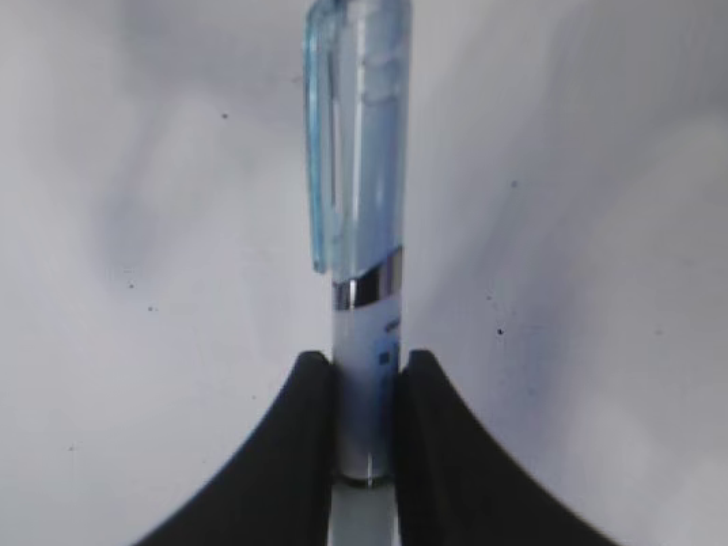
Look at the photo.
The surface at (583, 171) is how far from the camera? about 16 cm
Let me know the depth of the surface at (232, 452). about 19 cm
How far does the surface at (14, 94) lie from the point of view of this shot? about 17 cm
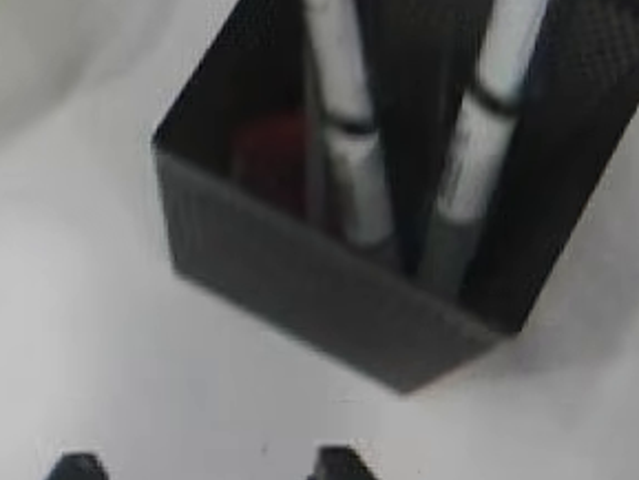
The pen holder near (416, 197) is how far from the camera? about 27 cm
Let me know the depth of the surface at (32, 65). about 30 cm
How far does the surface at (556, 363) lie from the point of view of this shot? about 29 cm
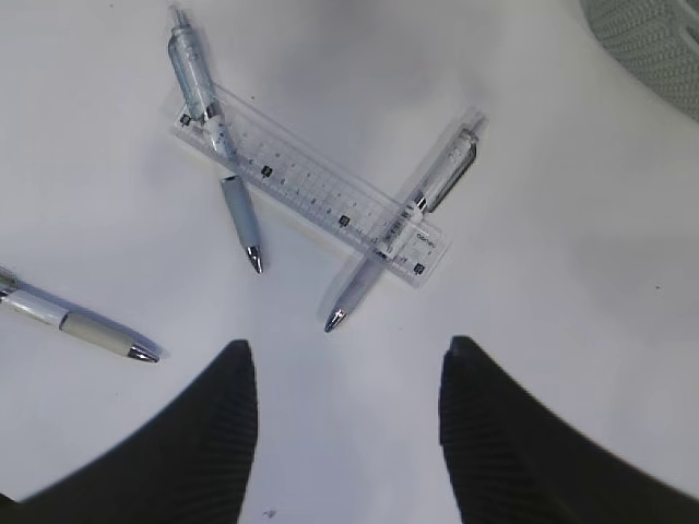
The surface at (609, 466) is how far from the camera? about 7 cm
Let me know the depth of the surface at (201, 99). about 29 cm
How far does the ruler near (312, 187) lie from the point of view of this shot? about 29 cm
